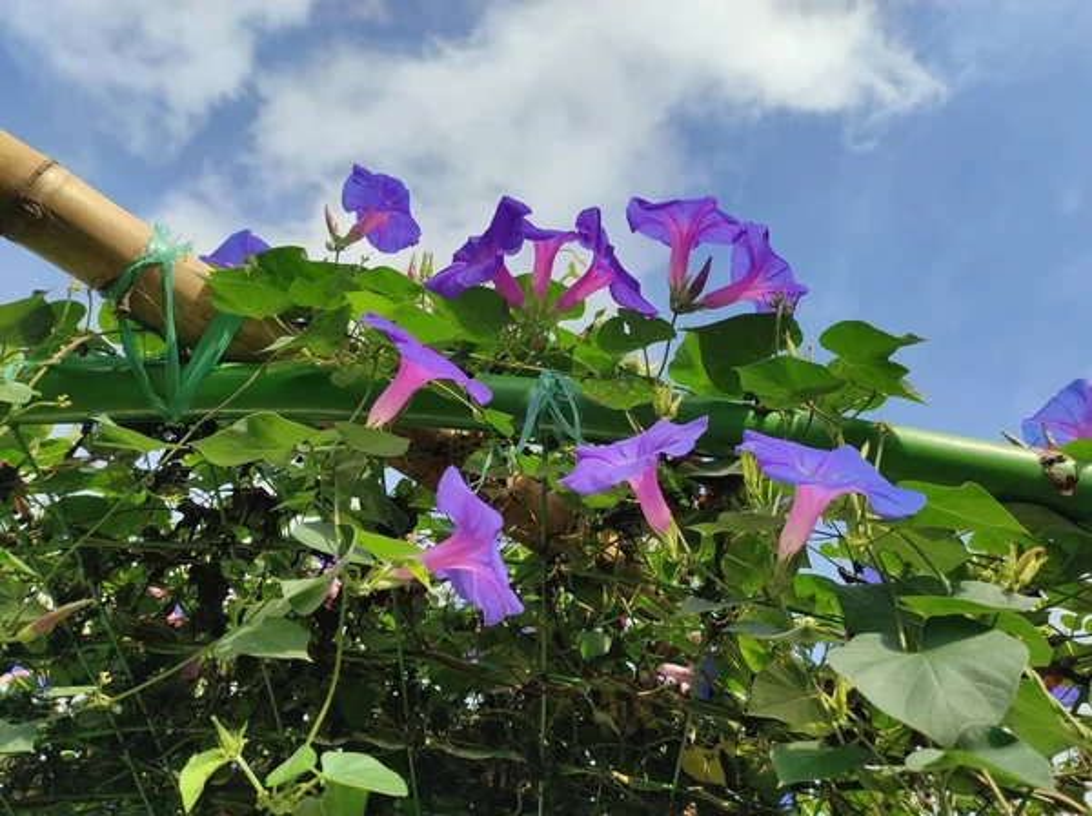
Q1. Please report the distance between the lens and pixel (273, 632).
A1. 77.5 centimetres.

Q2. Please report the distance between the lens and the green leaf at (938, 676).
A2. 69.1 centimetres.

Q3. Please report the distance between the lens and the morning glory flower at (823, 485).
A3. 72.4 centimetres.

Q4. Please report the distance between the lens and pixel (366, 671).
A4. 95.2 centimetres.

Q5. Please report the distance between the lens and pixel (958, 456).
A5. 87.8 centimetres.

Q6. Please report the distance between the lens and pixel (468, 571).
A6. 80.2 centimetres.

